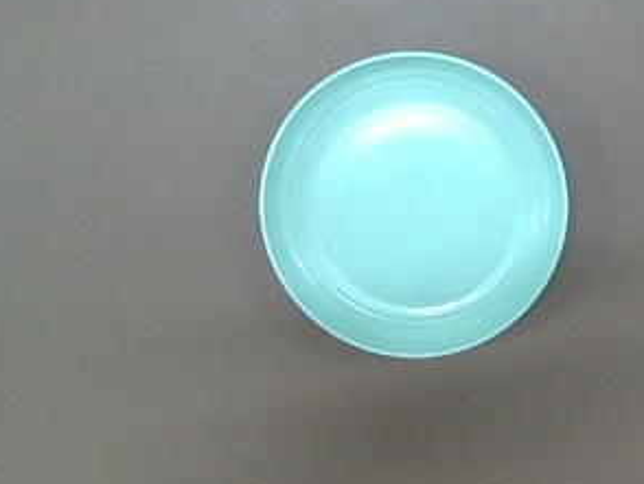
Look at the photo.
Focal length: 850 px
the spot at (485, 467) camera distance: 584 mm
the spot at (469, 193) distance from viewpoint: 549 mm
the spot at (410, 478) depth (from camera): 593 mm
